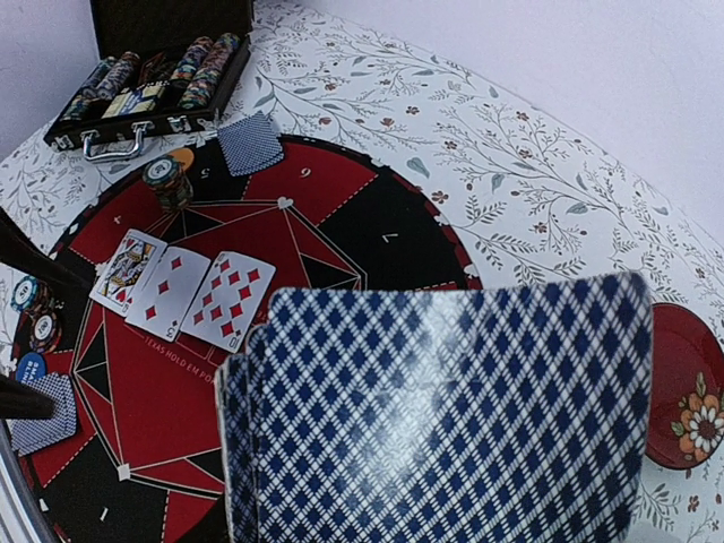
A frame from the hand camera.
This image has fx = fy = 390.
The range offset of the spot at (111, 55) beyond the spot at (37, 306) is 20.9 centimeters.
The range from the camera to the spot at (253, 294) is 32.0 centimeters.
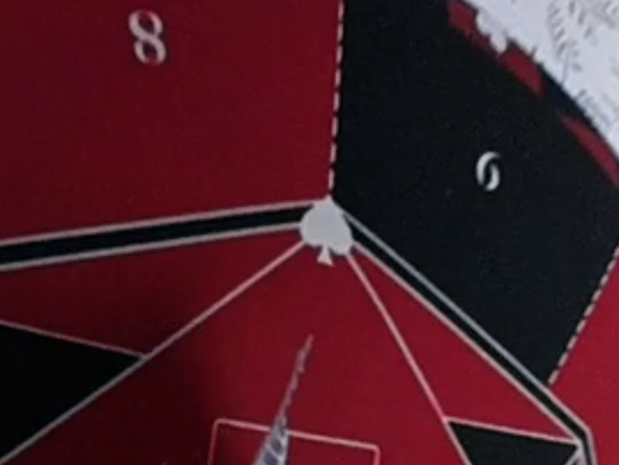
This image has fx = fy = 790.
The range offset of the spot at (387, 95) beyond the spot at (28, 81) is 5.7 centimeters.
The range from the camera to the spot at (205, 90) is 18.8 centimeters.
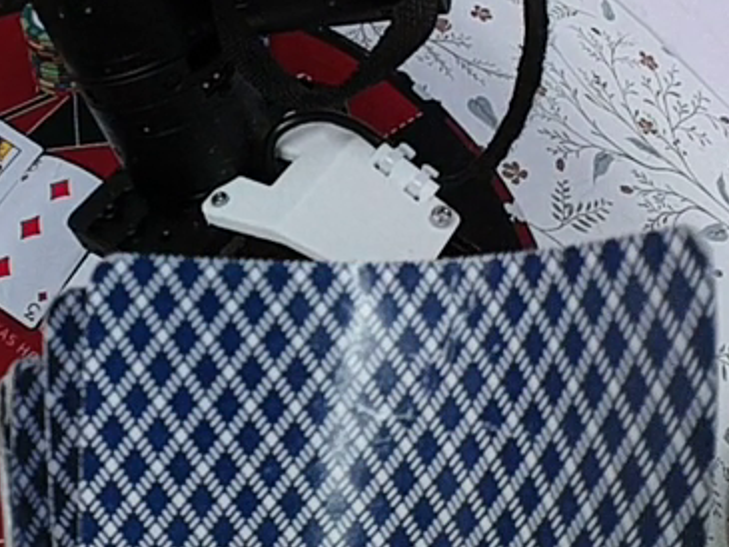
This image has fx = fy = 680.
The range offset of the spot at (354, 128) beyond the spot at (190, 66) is 3.5 centimeters.
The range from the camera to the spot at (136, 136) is 20.1 centimeters.
